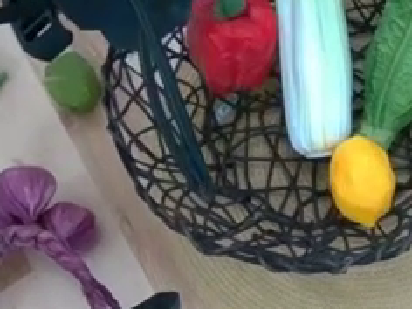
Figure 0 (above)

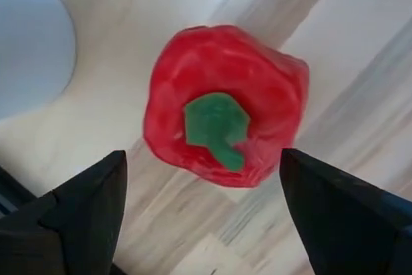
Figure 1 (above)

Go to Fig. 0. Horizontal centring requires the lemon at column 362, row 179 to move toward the left.
